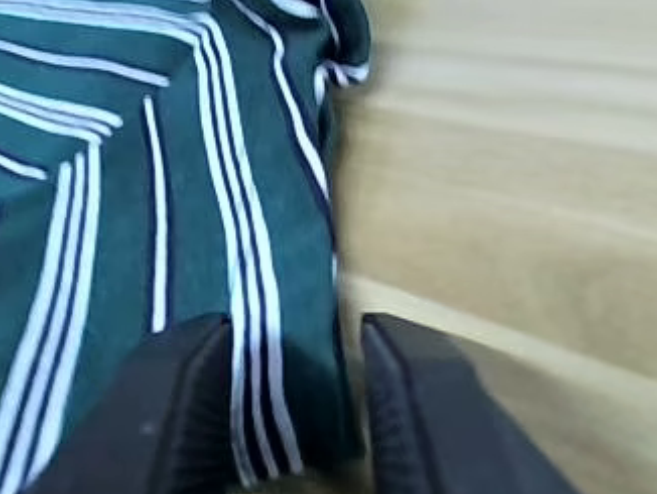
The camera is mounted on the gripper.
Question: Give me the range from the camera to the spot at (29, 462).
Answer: 4.2 in

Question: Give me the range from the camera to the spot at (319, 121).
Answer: 5.4 in

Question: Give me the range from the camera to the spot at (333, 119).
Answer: 5.5 in

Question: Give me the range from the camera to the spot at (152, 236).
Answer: 5.2 in

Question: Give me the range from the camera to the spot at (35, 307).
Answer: 5.1 in

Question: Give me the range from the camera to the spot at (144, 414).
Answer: 2.8 in

